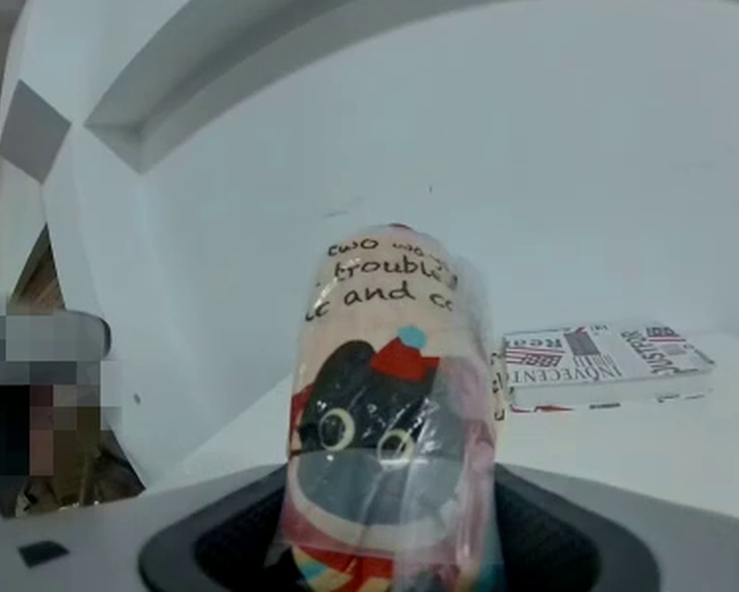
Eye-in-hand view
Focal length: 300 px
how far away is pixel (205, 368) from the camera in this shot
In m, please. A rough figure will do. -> About 0.78 m.
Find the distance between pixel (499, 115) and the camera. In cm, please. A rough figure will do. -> About 39 cm.
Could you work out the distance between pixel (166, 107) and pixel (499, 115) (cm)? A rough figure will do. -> About 79 cm.
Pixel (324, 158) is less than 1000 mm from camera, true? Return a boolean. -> True
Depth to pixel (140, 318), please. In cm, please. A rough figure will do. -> About 69 cm.
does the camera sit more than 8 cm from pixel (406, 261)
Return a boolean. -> True
